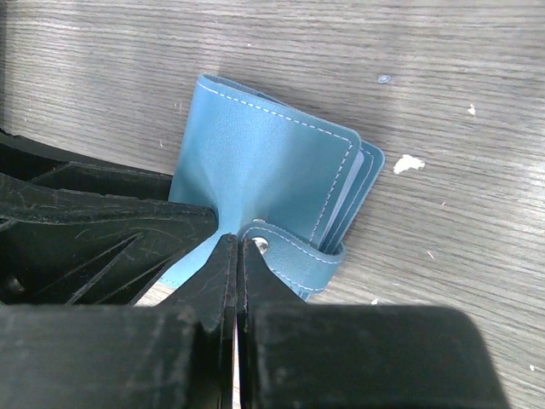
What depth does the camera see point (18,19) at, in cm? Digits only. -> 19.7
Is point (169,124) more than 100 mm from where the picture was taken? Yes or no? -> Yes
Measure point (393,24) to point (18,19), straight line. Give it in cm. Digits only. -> 20.2
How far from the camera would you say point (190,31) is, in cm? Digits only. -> 16.0
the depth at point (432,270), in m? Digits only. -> 0.152
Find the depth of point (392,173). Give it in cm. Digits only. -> 14.6
